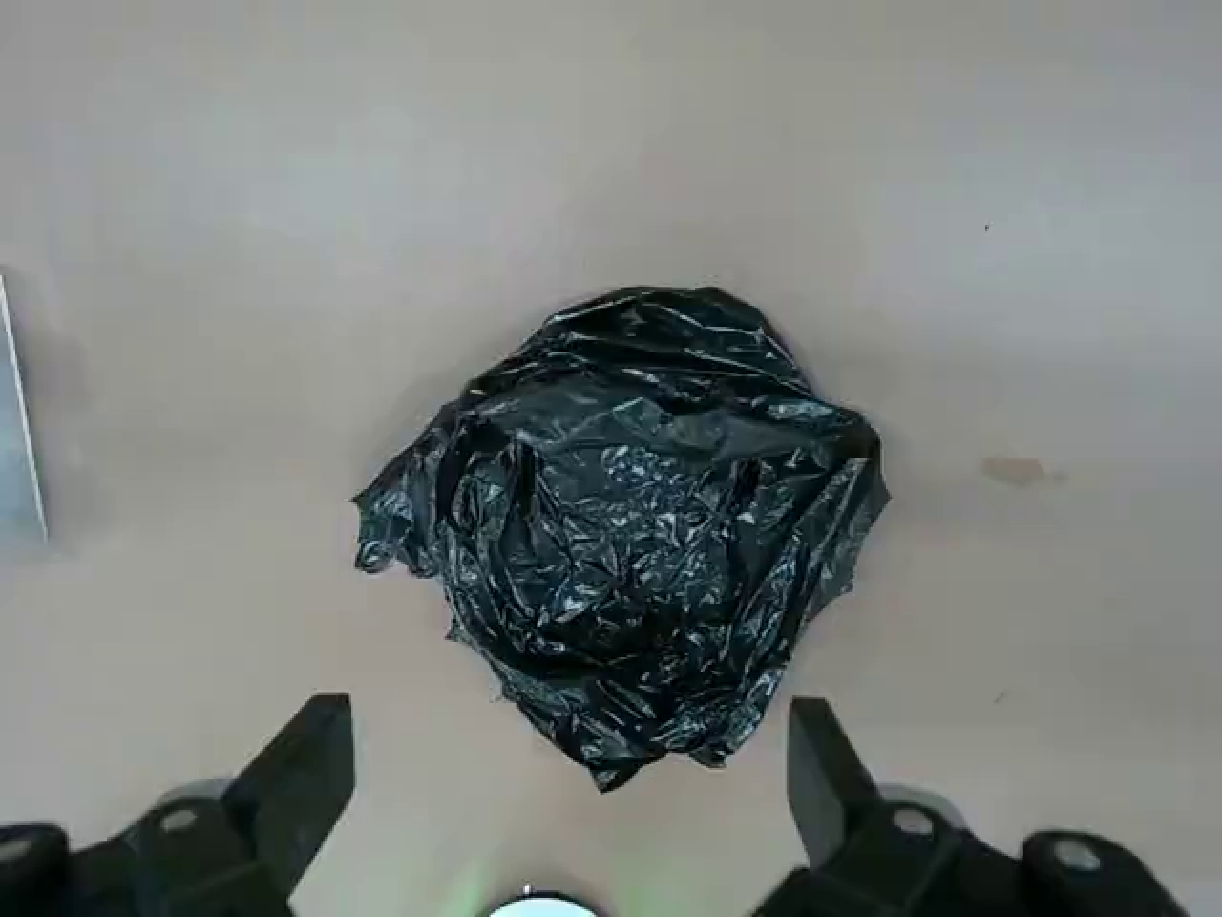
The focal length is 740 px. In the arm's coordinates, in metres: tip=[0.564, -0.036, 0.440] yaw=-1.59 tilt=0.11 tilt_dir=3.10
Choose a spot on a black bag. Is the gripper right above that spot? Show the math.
Black bag: at (638, 505)
Going straight down, the gripper lands at: (610, 434)
Error right in the picture ≈ 0.019 m
Error up in the picture ≈ -0.082 m
Picture right, in the arm's axes = (cos(yaw), sin(yaw)) = (cos(-1.59), sin(-1.59)) = (-0.019, -1.000)
Picture up, in the arm's axes = (-sin(yaw), cos(yaw)) = (1.000, -0.019)
Move = error right × picture right + error up × picture up = 0.019 × (-0.019, -1.000) + (-0.082) × (1.000, -0.019) = (-0.082, -0.017) m
Goal = tip + move = (0.564, -0.036) + (-0.082, -0.017) = (0.482, -0.053) m
Distance to move = √((-0.082)² + (-0.017)²) = 0.084 m
Lined up (within 0.02 m)? 0.084 ≥ 0.02, so no
